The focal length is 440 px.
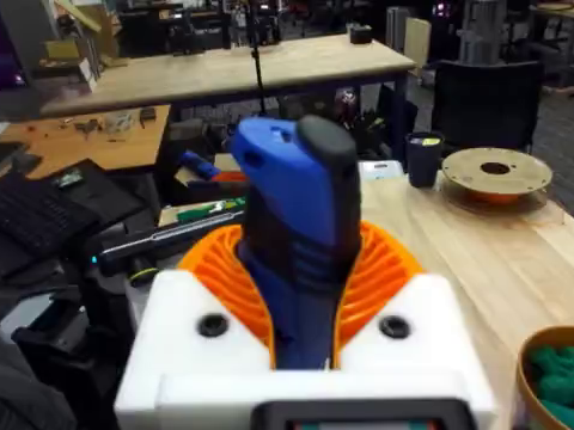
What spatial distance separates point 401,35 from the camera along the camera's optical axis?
10.886ft

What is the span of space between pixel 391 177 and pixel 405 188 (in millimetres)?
60

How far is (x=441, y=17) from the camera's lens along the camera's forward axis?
360.6cm

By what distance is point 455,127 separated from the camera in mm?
1579

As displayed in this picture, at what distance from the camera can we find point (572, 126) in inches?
116.58

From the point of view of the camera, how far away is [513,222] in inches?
32.59

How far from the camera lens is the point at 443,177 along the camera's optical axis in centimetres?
100.6

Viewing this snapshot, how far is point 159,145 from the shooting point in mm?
1260

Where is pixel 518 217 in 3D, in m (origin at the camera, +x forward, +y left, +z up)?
(0.843, -0.450, -0.006)

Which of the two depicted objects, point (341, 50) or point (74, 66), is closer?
point (74, 66)

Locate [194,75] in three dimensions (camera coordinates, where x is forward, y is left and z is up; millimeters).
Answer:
(1790, 379, 572)

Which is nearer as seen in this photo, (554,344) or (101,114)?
(554,344)

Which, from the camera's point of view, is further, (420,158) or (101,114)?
(101,114)

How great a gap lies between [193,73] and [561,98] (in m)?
3.079

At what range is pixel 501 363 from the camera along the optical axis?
554mm

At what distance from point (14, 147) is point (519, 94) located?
5.306ft

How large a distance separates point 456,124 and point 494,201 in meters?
0.777

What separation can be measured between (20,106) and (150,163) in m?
0.826

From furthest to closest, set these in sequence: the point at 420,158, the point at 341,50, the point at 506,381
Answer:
the point at 341,50, the point at 420,158, the point at 506,381

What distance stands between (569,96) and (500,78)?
2.633 metres

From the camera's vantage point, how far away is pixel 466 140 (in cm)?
158.2

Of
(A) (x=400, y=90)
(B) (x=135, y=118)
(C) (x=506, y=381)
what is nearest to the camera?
(C) (x=506, y=381)

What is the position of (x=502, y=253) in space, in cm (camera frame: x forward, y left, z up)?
(75.0, -37.2, -6.7)
